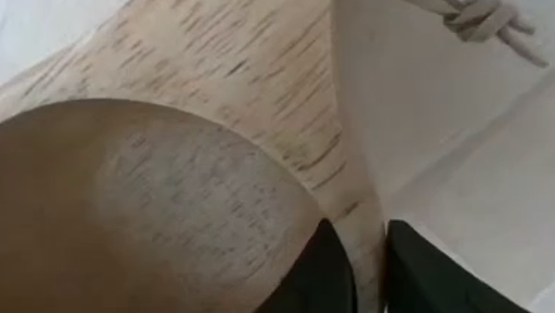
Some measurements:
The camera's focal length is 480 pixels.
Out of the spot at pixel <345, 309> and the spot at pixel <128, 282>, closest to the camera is the spot at pixel <345, 309>.
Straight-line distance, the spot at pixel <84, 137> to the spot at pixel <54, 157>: 0.7 centimeters.
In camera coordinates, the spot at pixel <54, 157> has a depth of 10.6 centimeters.
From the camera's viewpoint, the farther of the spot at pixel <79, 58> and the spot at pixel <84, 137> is the spot at pixel <84, 137>.
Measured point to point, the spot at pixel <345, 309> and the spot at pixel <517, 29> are 9.1 centimeters apart.
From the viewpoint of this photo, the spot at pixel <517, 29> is 11.8 centimeters away.
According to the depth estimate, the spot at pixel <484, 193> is 13.3 centimeters from the camera.
